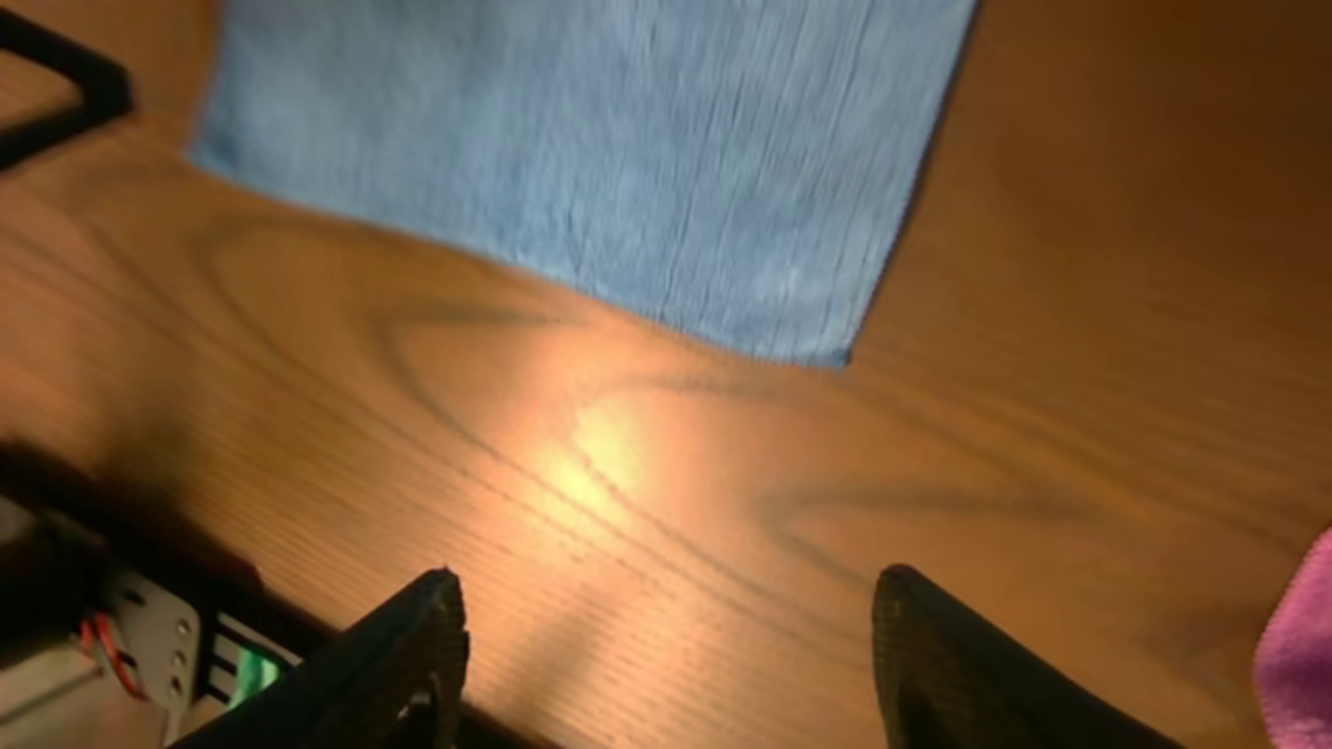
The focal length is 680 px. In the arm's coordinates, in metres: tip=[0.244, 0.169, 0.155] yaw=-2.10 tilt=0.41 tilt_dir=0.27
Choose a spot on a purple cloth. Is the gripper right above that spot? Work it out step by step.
Purple cloth: pixel (1293, 662)
Going straight down, the gripper lands at: (795, 402)
Offset right in the picture ≈ 0.158 m
Offset up in the picture ≈ -0.072 m
Picture right, in the arm's axes = (cos(yaw), sin(yaw)) = (cos(-2.10), sin(-2.10)) = (-0.505, -0.863)
Picture up, in the arm's axes = (-sin(yaw), cos(yaw)) = (0.863, -0.505)
Move = offset right × picture right + offset up × picture up = 0.158 × (-0.505, -0.863) + (-0.072) × (0.863, -0.505) = (-0.142, -0.100) m
New position = tip + move = (0.244, 0.169) + (-0.142, -0.100) = (0.102, 0.069) m
Distance to move = √((-0.142)² + (-0.100)²) = 0.174 m
Lined up (within 0.02 m)? 0.174 ≥ 0.02, so no
